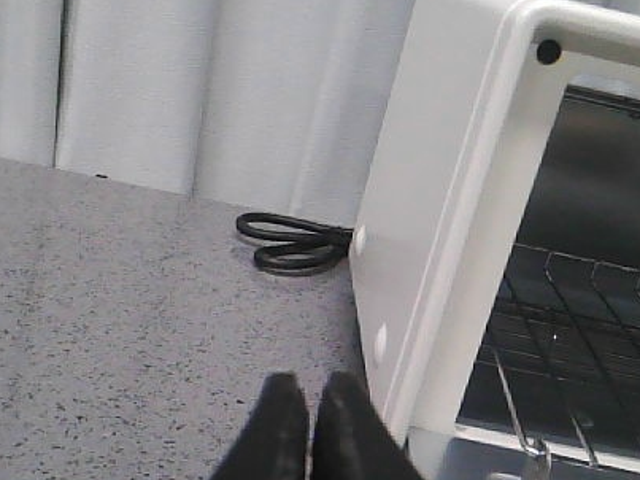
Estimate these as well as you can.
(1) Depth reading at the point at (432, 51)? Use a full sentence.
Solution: The point at (432, 51) is at a depth of 347 millimeters.
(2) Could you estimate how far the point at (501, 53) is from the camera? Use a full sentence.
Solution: The point at (501, 53) sits 243 millimeters from the camera.
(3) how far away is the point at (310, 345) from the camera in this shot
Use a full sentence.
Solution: The estimated depth of the point at (310, 345) from the camera is 434 millimeters.
